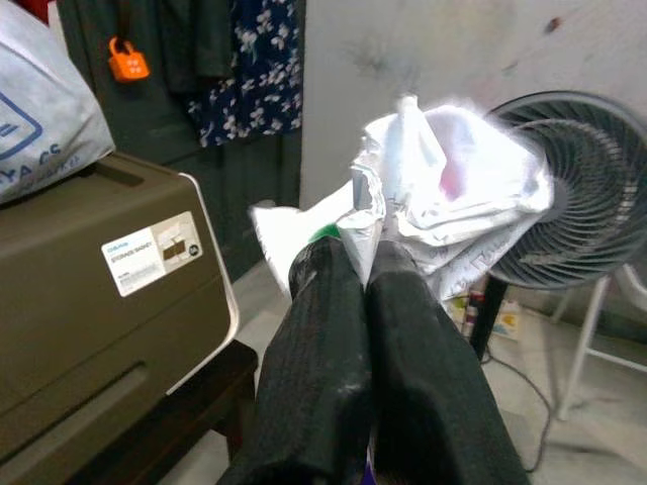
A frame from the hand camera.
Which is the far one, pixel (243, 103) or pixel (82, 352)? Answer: Pixel (243, 103)
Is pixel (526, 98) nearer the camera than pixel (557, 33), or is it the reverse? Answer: Pixel (526, 98)
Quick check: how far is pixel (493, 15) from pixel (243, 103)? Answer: Approximately 73.0 centimeters
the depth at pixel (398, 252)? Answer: Approximately 9.2 centimeters
